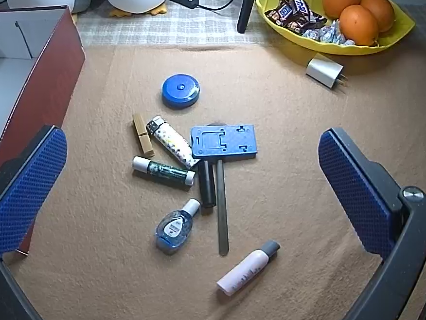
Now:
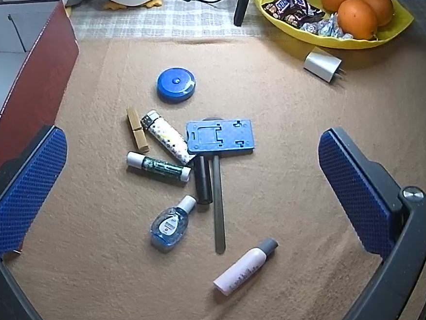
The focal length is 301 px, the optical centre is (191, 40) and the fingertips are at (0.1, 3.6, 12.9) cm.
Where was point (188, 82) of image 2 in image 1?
[193, 88]
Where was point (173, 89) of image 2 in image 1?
[178, 95]
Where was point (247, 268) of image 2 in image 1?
[249, 270]
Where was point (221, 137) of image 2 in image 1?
[225, 142]
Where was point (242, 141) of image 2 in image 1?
[246, 146]
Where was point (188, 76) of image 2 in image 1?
[193, 83]
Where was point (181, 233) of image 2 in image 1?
[185, 235]
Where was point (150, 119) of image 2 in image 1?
[155, 124]
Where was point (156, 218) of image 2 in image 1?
[161, 221]
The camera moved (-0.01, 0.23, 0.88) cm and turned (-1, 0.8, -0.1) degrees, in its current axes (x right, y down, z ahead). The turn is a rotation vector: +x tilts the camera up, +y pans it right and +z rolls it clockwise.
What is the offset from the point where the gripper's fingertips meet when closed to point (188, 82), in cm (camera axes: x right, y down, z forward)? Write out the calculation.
Match in image 1: (193, 88)
Lens distortion: small
Corrected for the turn = (193, 88) rotated by (1, -0.8, 0.1) degrees = (189, 83)
Shift in x = 189 - 188 = 1 px, too small to triangulate
Estimated depth ≈ 38.9 cm
Right of the camera = (x - centre x) · depth / focal length = (188 - 191) · 38.9 / 301 = -0.4 cm
Down from the camera = (y - centre y) · depth / focal length = (82 - 40) · 38.9 / 301 = 5.4 cm
From the fingertips = (right, down, depth) - fingertips = (-0.4, 5.4, 38.9) - (0.1, 3.6, 12.9) = (-0.5, 1.8, 26.0) cm
Between the fingers? no
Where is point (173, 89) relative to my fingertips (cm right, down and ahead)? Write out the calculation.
Match in image 1: (178, 95)
Lens distortion: small
Corrected for the turn = (178, 95) rotated by (1, -0.8, 0.1) degrees = (174, 90)
Shift in x = 174 - 173 = 1 px, too small to triangulate
Estimated depth ≈ 37.9 cm
Right of the camera = (x - centre x) · depth / focal length = (173 - 191) · 37.9 / 301 = -2.3 cm
Down from the camera = (y - centre y) · depth / focal length = (89 - 40) · 37.9 / 301 = 6.2 cm
From the fingertips = (right, down, depth) - fingertips = (-2.3, 6.2, 37.9) - (0.1, 3.6, 12.9) = (-2.4, 2.6, 25.0) cm
Between the fingers? no
